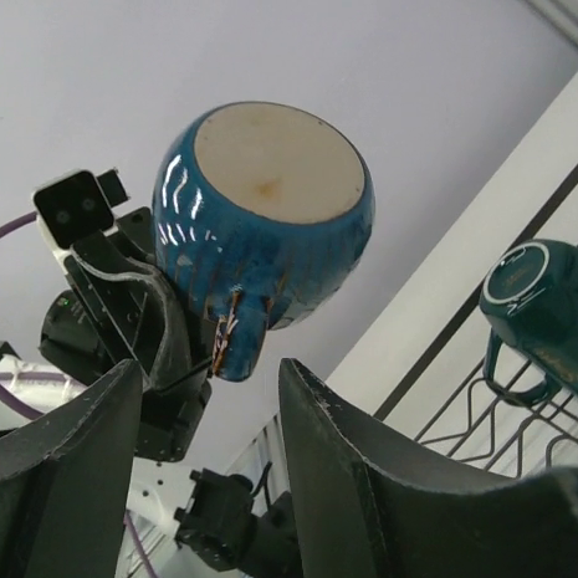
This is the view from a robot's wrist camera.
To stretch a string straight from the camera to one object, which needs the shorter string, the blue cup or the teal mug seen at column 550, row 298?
The blue cup
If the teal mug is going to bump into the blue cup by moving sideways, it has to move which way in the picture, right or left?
Left
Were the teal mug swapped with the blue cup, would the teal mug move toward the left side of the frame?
Yes
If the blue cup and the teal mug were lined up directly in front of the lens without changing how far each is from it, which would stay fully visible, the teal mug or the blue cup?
The blue cup
